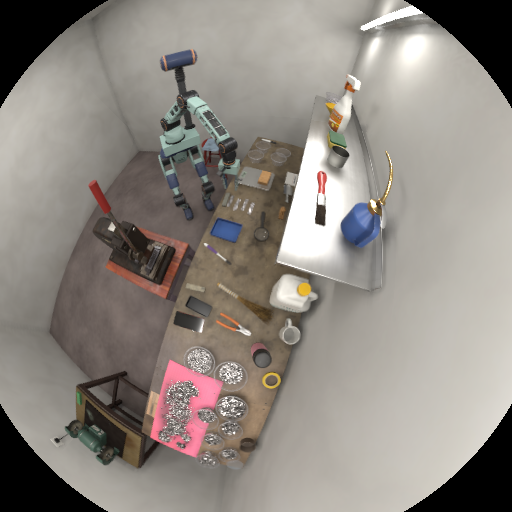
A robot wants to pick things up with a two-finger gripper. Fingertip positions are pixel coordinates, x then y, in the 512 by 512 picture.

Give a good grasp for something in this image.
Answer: [[312, 194], [328, 199]]

